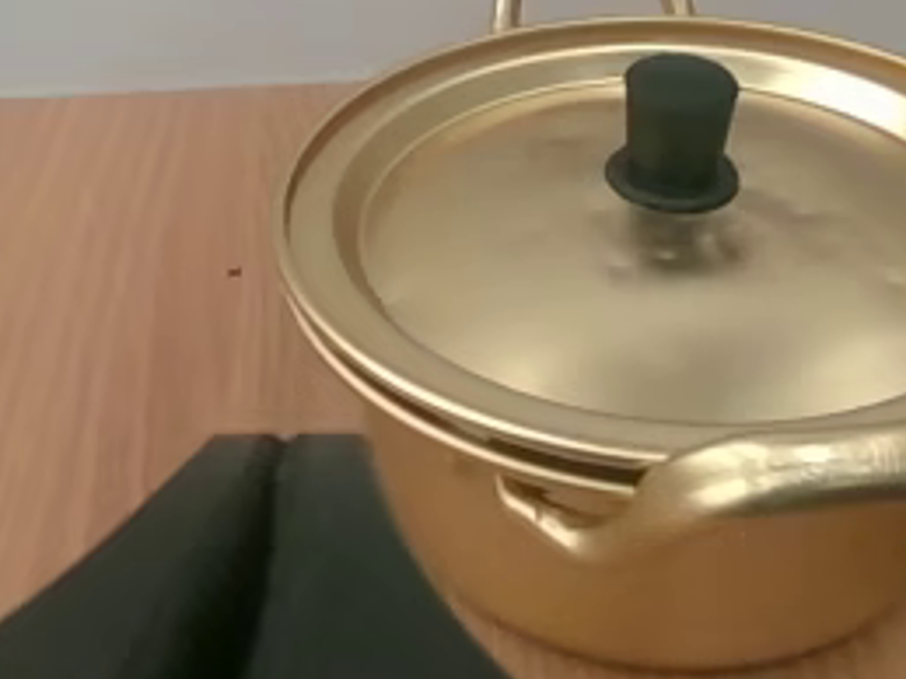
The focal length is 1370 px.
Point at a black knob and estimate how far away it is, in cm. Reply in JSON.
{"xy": [673, 131], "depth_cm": 27.4}
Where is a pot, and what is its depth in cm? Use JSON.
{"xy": [690, 369], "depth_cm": 24.2}
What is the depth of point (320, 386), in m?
0.354
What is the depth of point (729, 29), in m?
0.354
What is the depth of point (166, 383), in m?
0.357
